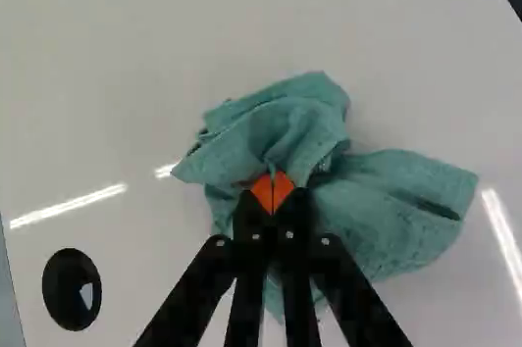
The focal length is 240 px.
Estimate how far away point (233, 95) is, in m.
0.231
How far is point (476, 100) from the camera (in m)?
0.188
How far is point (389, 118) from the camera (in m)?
0.200
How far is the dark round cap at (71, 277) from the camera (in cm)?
25.5
